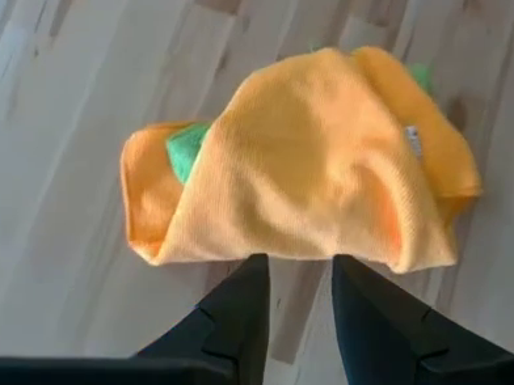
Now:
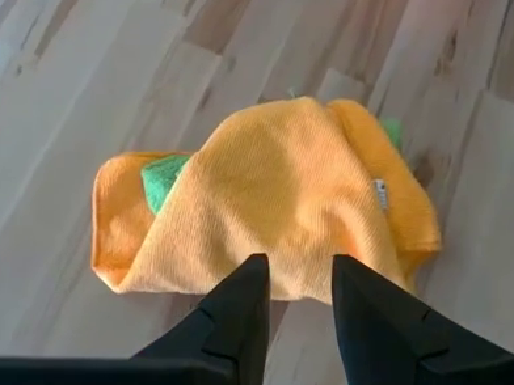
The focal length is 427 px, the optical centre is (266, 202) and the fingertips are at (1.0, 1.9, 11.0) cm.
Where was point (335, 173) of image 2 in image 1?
[363, 125]
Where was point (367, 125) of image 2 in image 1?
[394, 71]
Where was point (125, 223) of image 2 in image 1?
[155, 195]
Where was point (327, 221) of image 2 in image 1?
[359, 175]
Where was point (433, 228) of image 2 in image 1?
[471, 172]
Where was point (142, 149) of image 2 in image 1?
[164, 120]
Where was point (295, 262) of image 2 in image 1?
[330, 218]
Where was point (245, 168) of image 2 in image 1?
[270, 128]
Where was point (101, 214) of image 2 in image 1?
[131, 189]
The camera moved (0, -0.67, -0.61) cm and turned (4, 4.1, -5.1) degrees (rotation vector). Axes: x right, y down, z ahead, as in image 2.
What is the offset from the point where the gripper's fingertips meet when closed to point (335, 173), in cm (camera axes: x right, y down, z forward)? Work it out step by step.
In image 1: (363, 125)
Lens distortion: small
Corrected for the turn = (363, 125) rotated by (-4, -4.1, 5.1) degrees = (336, 164)
Parallax in y = 164 - 173 = -9 px, too small to triangulate
Depth ≈ 29.0 cm
Right of the camera = (x - centre x) · depth / focal length = (335 - 266) · 29.0 / 427 = 4.7 cm
Down from the camera = (y - centre y) · depth / focal length = (173 - 202) · 29.0 / 427 = -2.0 cm
From the fingertips = (right, down, depth) - fingertips = (4.7, -2.0, 29.0) - (1.0, 1.9, 11.0) = (3.7, -3.9, 18.0) cm
Between the fingers? no
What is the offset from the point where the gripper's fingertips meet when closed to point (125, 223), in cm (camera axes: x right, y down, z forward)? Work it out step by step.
In image 1: (155, 195)
Lens distortion: small
Corrected for the turn = (155, 195) rotated by (-4, -4.1, 5.1) degrees = (121, 214)
Parallax in y = 214 - 223 = -9 px, too small to triangulate
Depth ≈ 32.5 cm
Right of the camera = (x - centre x) · depth / focal length = (125 - 266) · 32.5 / 427 = -10.7 cm
Down from the camera = (y - centre y) · depth / focal length = (223 - 202) · 32.5 / 427 = 1.6 cm
From the fingertips = (right, down, depth) - fingertips = (-10.7, 1.6, 32.5) - (1.0, 1.9, 11.0) = (-11.7, -0.3, 21.5) cm
Between the fingers? no
